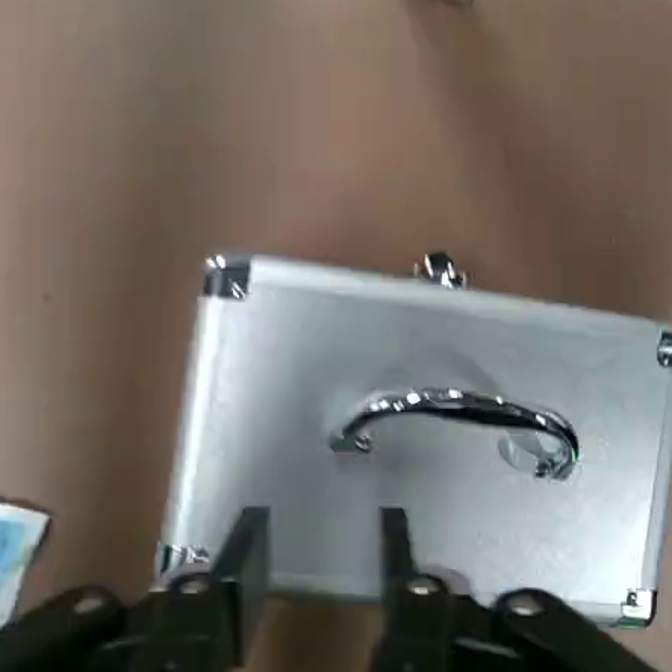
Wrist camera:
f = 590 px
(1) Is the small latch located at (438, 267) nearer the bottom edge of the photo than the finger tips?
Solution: No.
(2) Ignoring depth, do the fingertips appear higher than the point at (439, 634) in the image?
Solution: Yes.
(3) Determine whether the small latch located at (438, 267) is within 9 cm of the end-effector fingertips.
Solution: no
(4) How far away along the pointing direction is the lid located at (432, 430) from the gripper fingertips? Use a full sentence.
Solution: For the fingertips to be even with the lid located at (432, 430), the arm must advance 12.2 cm.
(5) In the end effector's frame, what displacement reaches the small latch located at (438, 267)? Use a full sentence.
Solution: Using the gripper's own axes, the move from the fingertips to the small latch located at (438, 267) is 5.2 cm to the right, 7.3 cm up and 19.6 cm forward.
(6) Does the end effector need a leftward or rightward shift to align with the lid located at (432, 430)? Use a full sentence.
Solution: To bring the tool in line with the lid located at (432, 430), nudge it right.
